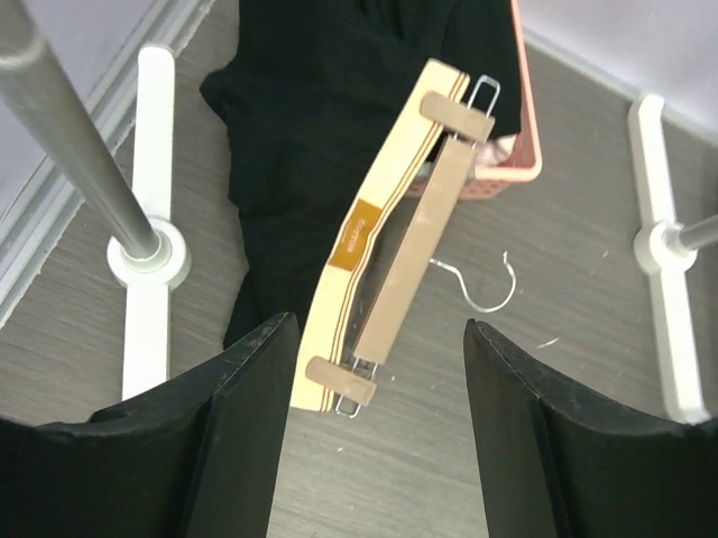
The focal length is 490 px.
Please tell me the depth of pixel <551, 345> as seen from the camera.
Around 46.1 centimeters.

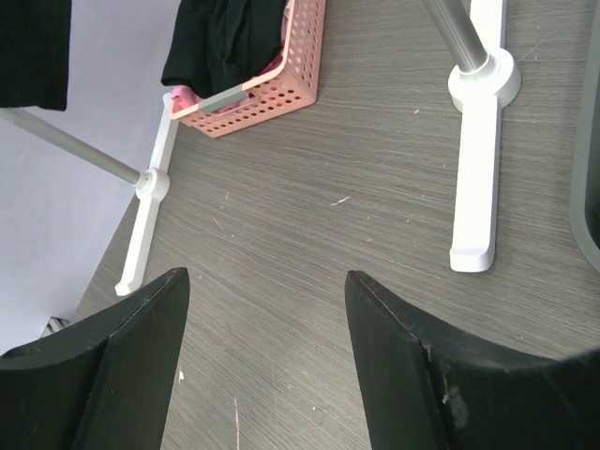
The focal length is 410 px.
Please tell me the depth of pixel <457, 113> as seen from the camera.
Around 41.2 centimeters.

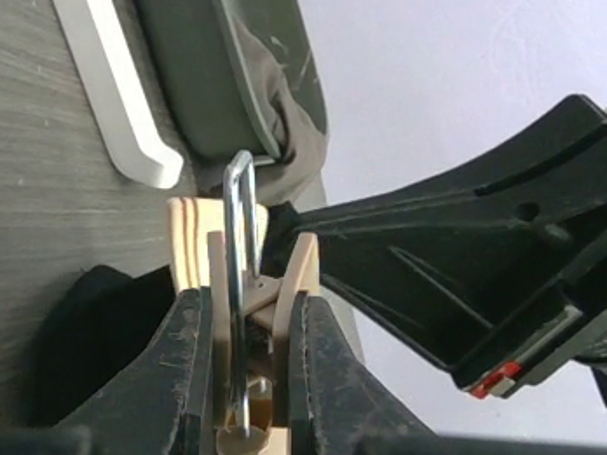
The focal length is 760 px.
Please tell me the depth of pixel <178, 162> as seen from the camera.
Around 41.5 centimeters.

